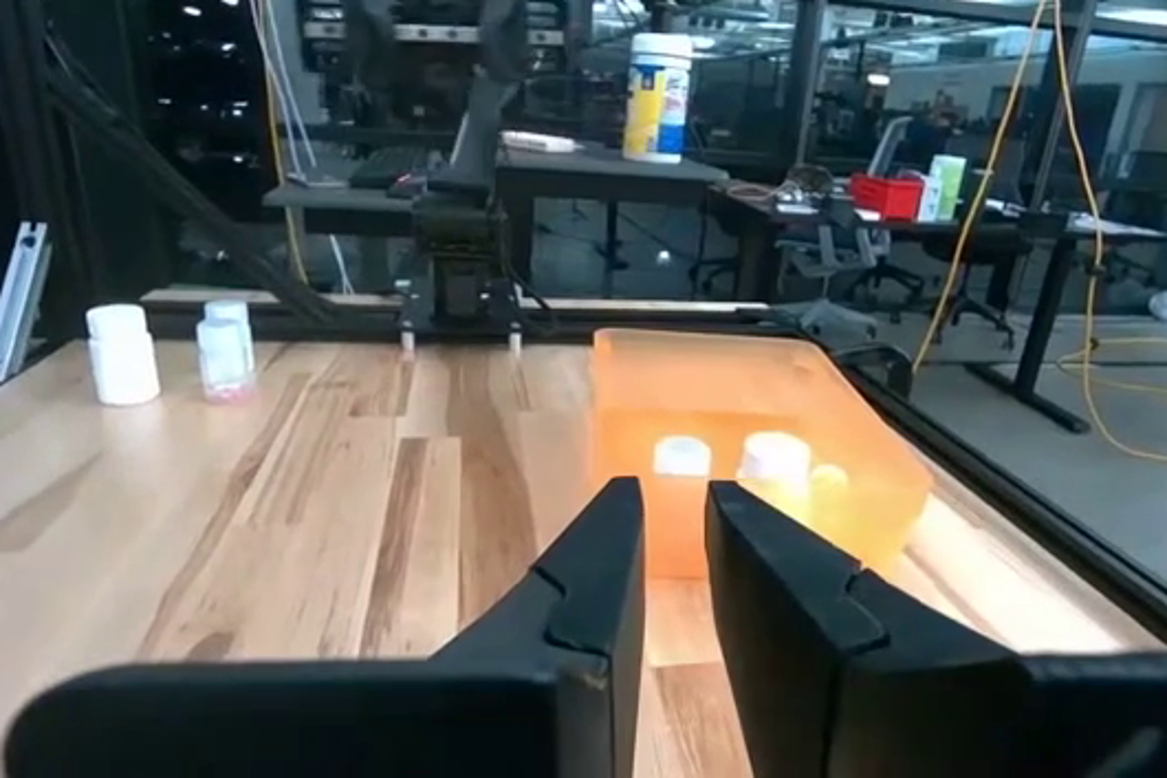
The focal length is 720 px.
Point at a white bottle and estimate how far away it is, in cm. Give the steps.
Position in the image: (122, 340)
Endpoints: (113, 304), (130, 404)
Span in pixels = √((130 - 113)² + (404 - 304)²) = 101 px
Physical span ≈ 7.7 cm
Depth = focal length · physical span / span in pixels = 720 · 7.7 / 101 = 54.9 cm
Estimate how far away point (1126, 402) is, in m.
3.11
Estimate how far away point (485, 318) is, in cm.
75.1
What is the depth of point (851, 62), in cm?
359.5
